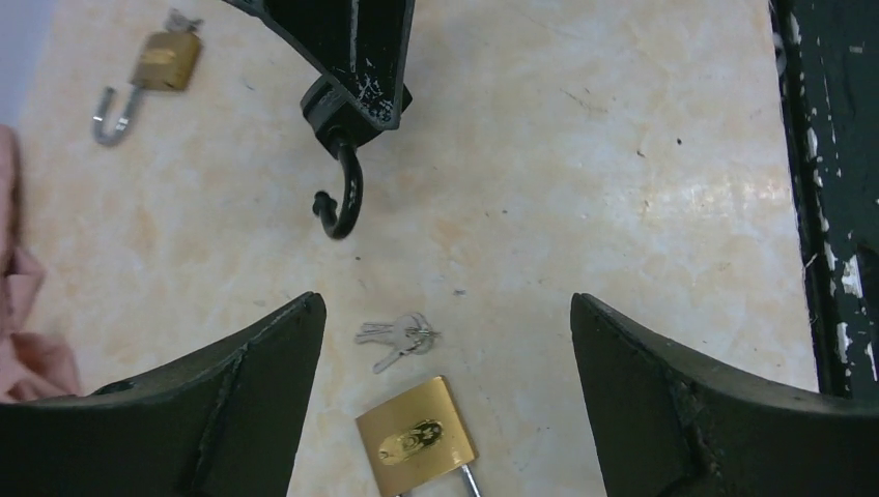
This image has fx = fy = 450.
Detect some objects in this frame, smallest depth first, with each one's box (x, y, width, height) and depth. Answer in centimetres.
- black hook: [312, 137, 51, 102]; 21.5 cm
- brass padlock: [357, 376, 123, 121]; 22.9 cm
- silver key: [356, 313, 81, 61]; 26.1 cm
- brass padlock: [130, 31, 72, 60]; 39.1 cm
- silver key: [164, 8, 39, 24]; 42.0 cm

